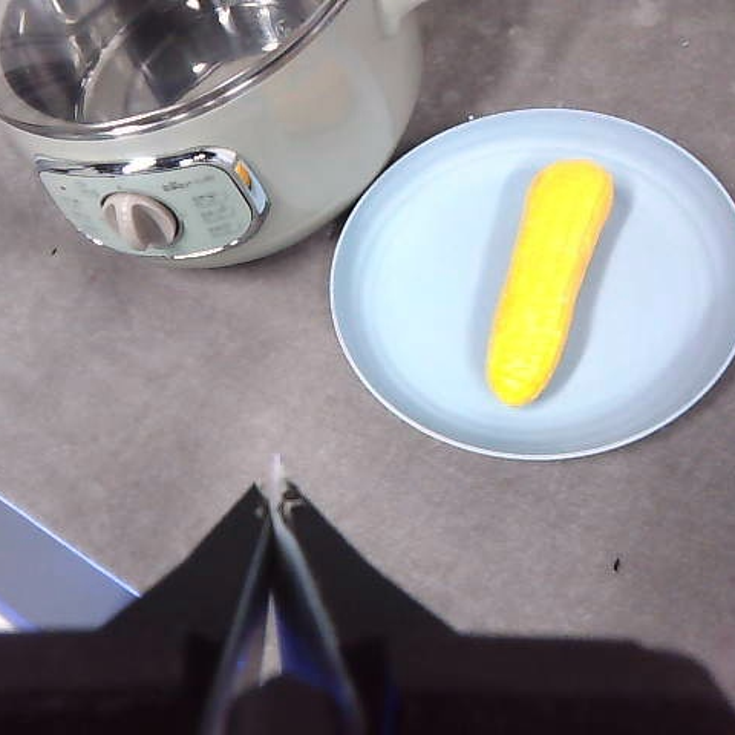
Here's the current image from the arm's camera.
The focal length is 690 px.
**If the lid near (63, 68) drifted to the left in the image, would it gain clearance from the yellow corn?
[A] no
[B] yes**
B

**Suppose a calibration error shifted a marker from the yellow corn to the lid. In which direction is the shift, right or left?
[A] right
[B] left**
B

